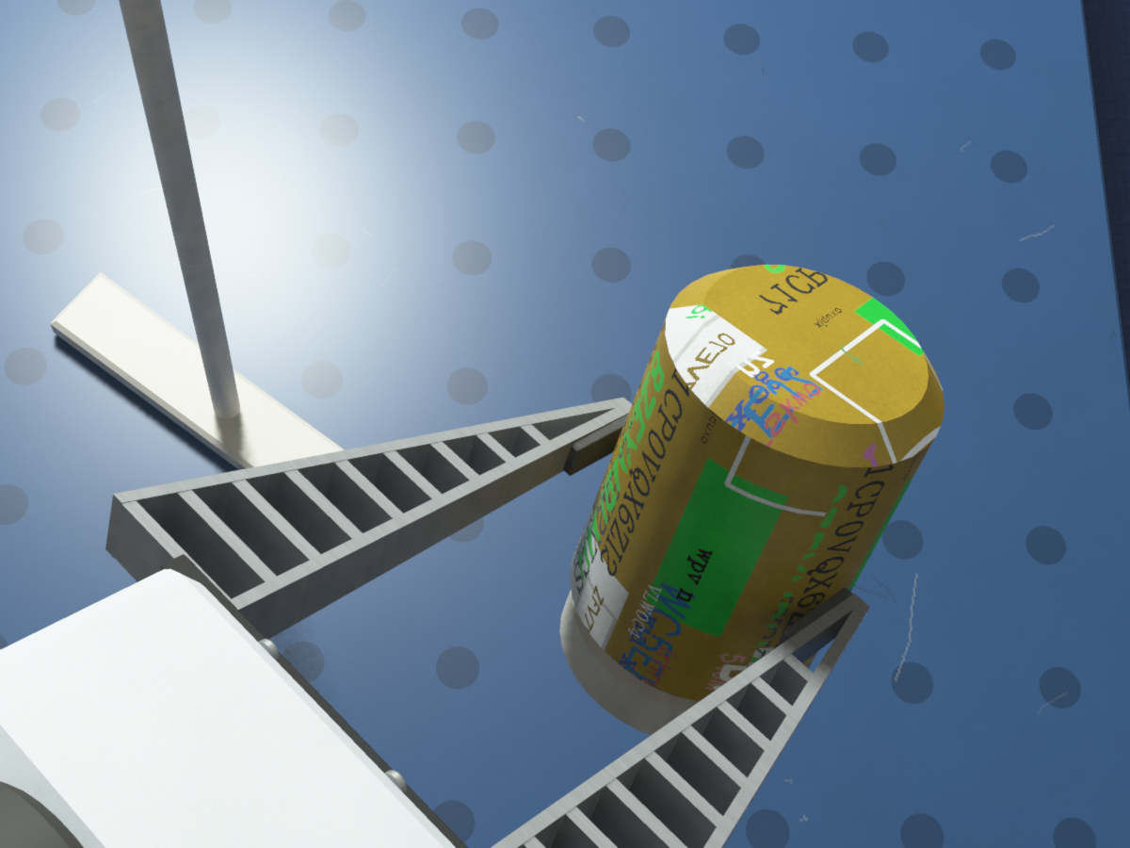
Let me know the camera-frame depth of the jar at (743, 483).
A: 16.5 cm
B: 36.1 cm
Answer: B: 36.1 cm
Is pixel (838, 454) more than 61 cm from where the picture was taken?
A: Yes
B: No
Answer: B: No
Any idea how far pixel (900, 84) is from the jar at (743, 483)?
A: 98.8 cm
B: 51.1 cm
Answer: B: 51.1 cm
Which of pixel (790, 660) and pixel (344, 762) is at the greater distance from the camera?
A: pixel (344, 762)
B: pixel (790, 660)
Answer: B: pixel (790, 660)
